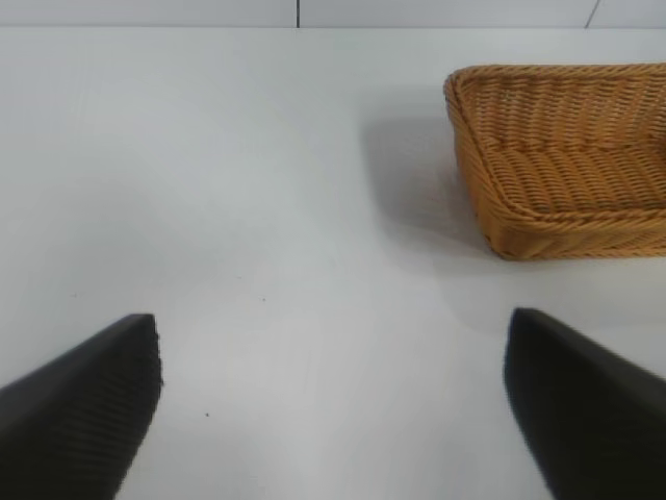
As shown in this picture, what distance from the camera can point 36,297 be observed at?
39.5cm

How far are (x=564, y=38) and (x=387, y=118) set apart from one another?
0.986 feet

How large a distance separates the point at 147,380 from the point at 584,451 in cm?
8.6

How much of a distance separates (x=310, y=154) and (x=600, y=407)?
0.446 m

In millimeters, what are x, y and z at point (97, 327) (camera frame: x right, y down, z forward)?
(-172, 65, 383)

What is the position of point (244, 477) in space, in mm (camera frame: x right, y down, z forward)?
(-58, 146, 328)

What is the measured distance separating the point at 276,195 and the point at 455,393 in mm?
224

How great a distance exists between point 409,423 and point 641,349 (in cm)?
19.0

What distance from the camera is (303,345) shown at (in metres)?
0.386

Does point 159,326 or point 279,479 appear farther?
point 159,326

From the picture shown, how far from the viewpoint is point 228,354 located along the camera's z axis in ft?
1.236

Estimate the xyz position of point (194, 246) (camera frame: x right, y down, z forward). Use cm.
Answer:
(-11.7, 0.8, 43.4)

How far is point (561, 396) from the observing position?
100 mm

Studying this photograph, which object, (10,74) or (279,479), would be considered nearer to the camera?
(279,479)

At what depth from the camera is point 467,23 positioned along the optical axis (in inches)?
27.26

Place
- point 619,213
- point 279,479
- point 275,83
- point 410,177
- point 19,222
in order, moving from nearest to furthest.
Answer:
point 279,479, point 619,213, point 19,222, point 410,177, point 275,83

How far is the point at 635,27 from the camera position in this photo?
2.373 feet

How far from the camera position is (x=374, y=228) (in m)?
0.460

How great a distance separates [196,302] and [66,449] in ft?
1.061

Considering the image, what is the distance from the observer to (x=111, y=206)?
45.5 cm

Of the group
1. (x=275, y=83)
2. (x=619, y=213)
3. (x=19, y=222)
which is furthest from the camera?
(x=275, y=83)

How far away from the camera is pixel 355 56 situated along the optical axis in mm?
628
